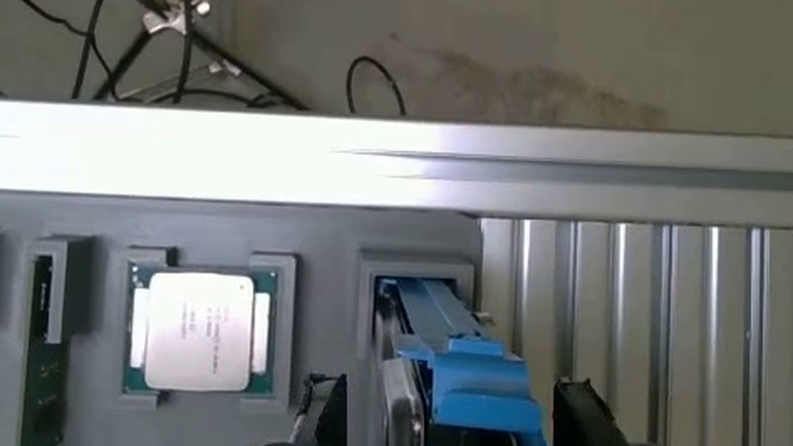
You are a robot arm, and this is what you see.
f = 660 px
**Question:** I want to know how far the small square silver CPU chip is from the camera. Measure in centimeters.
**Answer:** 23.5 centimeters

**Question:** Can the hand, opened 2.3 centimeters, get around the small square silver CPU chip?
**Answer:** no

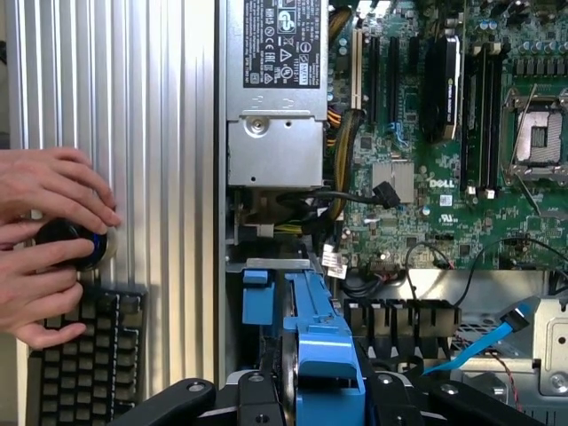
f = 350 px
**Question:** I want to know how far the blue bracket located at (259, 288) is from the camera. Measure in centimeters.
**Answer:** 24.8 centimeters

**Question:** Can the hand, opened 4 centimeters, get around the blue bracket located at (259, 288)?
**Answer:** yes

